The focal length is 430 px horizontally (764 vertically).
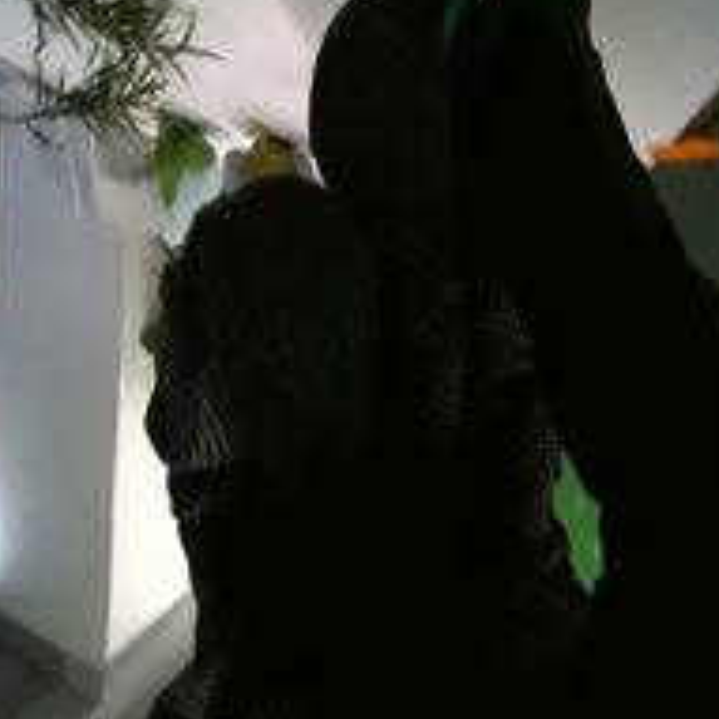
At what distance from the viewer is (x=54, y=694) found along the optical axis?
9.903 feet

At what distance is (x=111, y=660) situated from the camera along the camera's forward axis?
10.026ft

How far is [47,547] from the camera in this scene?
3.012 meters

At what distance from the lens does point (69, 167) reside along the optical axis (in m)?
2.779

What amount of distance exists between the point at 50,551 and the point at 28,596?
0.268m

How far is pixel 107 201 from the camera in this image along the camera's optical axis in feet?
8.910

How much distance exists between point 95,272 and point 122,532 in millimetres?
989

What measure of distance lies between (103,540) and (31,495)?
1.808 feet

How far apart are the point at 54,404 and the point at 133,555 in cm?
75.8

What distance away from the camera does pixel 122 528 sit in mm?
2980

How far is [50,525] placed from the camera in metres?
2.994

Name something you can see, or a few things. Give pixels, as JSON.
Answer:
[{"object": "leafy green sprig", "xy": [103, 39]}]

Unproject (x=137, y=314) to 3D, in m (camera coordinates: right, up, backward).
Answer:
(-1.427, 0.168, -2.831)

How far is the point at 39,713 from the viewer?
114.30 inches

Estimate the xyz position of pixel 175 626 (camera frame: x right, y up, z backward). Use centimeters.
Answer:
(-149.8, -122.5, -360.7)
